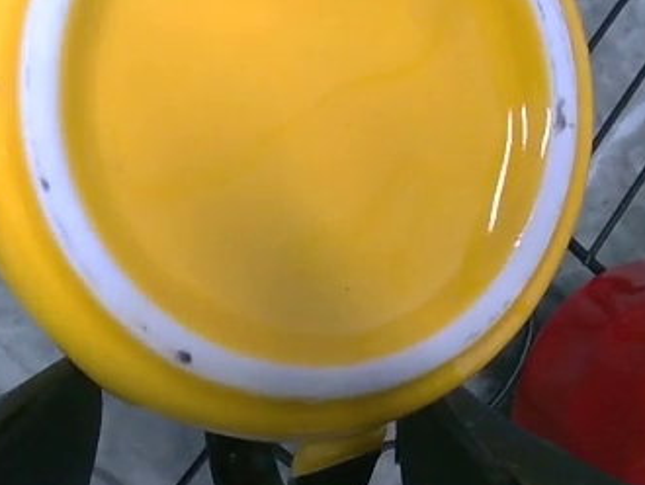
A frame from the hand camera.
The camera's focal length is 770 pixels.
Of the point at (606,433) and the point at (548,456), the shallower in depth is the point at (548,456).
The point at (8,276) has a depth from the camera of 0.081 meters.
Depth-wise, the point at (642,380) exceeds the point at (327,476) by 0.059 meters.
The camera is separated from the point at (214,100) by 0.087 meters.
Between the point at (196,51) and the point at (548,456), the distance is 0.064 meters.
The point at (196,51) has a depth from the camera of 0.086 meters.
